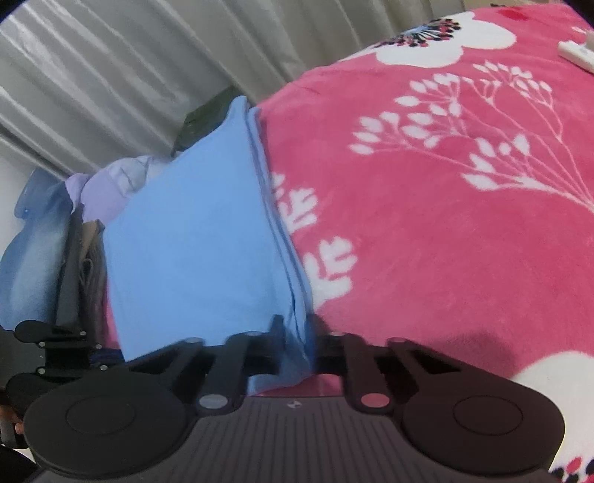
The 3D distance between the blanket located at <464, 242> and the point at <68, 248> comes to 405 mm.
Judging by eye, the blanket located at <464, 242> is 129 mm from the camera.
In camera coordinates, the blue garment located at <193, 252> has a depth of 208 mm.
Measured in 3D, the distance from the point at <346, 339> to the blue garment located at <193, 252> is 151 mm.
The additional distance from the camera to the point at <94, 311>, beyond the point at <346, 339>, is 180 mm.
The camera sees the point at <411, 380> at a depth of 62 mm.
